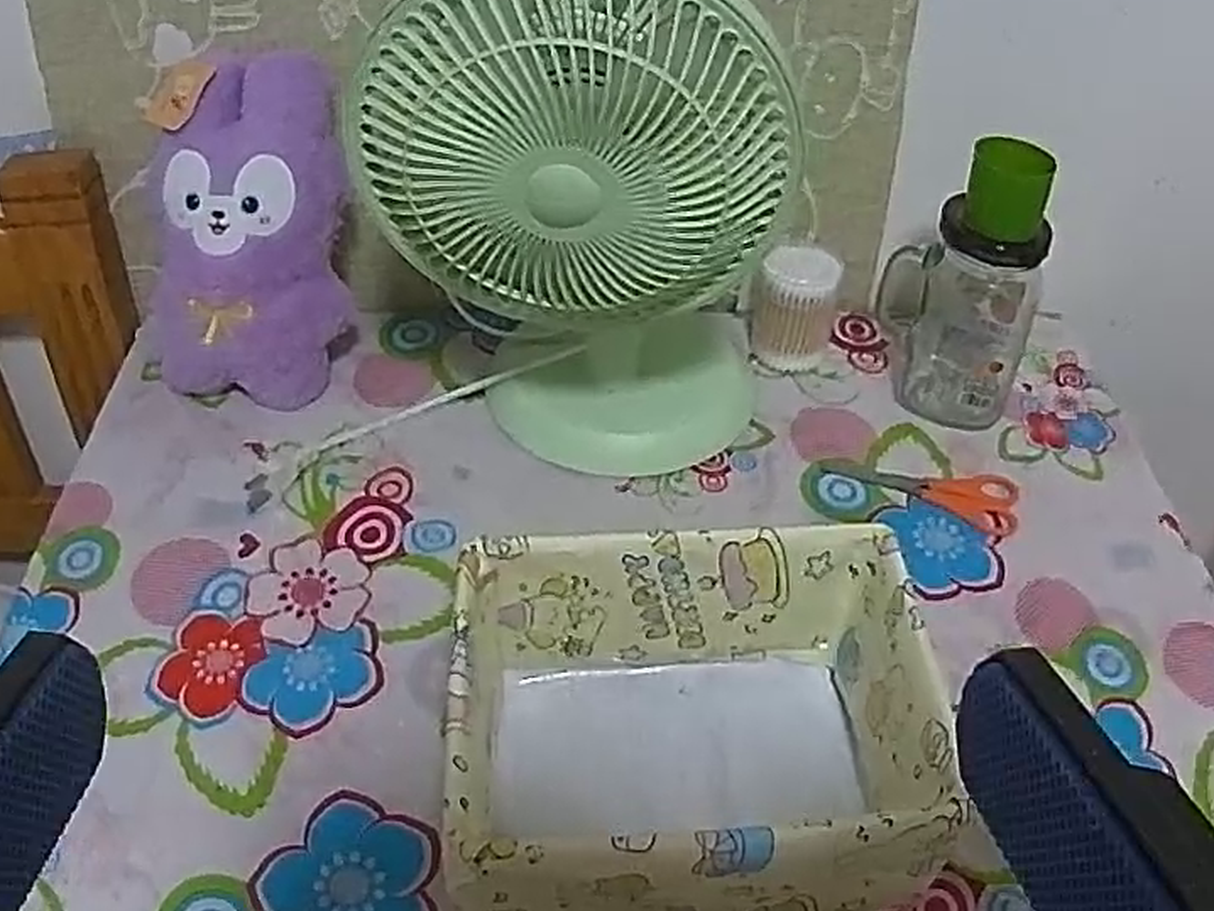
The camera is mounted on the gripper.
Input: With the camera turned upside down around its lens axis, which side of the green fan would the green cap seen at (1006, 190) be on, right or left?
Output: Left.
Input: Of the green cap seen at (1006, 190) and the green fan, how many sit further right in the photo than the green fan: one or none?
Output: One.
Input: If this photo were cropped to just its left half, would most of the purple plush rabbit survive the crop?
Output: Yes.
